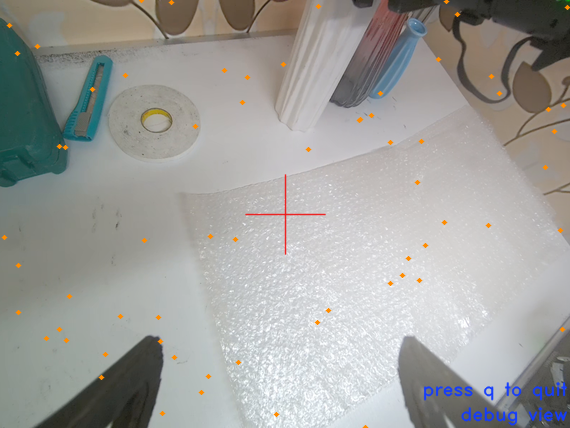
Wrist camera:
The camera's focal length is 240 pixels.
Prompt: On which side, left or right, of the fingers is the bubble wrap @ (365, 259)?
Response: Right.

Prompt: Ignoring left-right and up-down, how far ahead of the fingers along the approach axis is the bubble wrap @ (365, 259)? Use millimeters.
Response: Approx. 234 mm.

